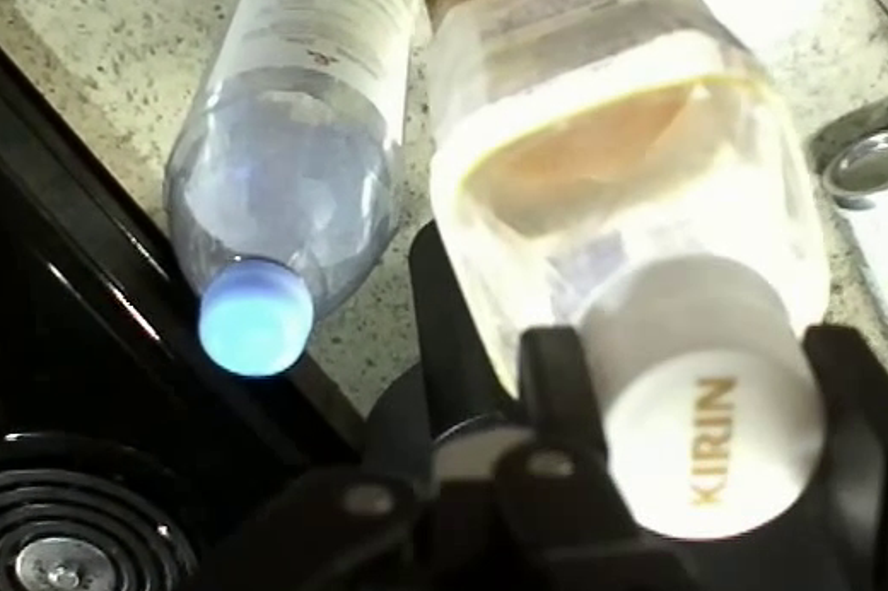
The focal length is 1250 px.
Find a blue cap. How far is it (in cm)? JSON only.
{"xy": [258, 308], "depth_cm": 35.5}
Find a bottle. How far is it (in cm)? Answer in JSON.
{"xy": [282, 171], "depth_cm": 38.8}
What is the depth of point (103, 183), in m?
0.612
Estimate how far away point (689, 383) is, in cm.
15.5
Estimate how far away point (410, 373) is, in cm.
65.6
